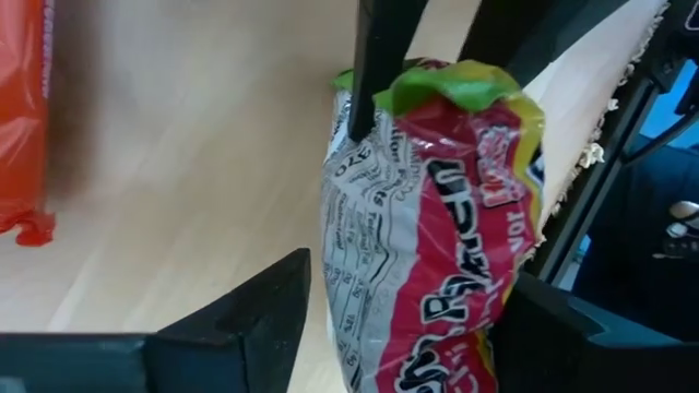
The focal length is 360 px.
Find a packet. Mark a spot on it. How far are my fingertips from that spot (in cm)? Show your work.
Where the fingertips would meet: at (385, 262), depth ≈ 11.0 cm
Packet: at (433, 187), depth ≈ 6.5 cm
Forward = object depth - fingertip depth = 6.5 - 11.0 = -4.5 cm
Right of the fingertips ≈ 0.5 cm
Down from the fingertips ≈ -2.1 cm
Distance = sqrt(forward^2 + right^2 + down^2) = sqrt((-4.5)^2 + 0.5^2 + (-2.1)^2) = 5.0 cm
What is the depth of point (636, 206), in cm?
58.1
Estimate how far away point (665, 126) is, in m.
0.203
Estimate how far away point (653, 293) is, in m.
0.575
